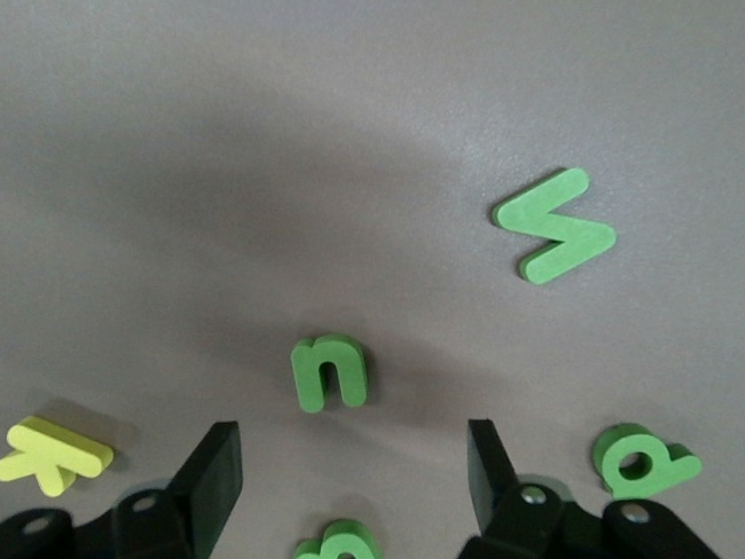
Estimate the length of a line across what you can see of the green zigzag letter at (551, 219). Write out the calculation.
Actual size ≈ 3.0 cm
Endpoints: (534, 185), (575, 266)
Size in the image = √((575 − 534)² + (266 − 185)²) = 91 px
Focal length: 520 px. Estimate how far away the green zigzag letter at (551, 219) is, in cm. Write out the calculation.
Distance = focal length × actual size / size in the image = 520 × 3.0 / 91 = 17.1 cm
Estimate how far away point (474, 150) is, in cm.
16.9
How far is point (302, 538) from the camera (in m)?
0.188
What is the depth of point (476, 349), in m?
0.178
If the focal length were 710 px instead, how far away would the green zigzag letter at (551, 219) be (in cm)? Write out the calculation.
Distance = focal length × actual size / size in the image = 710 × 3.0 / 91 = 23.4 cm
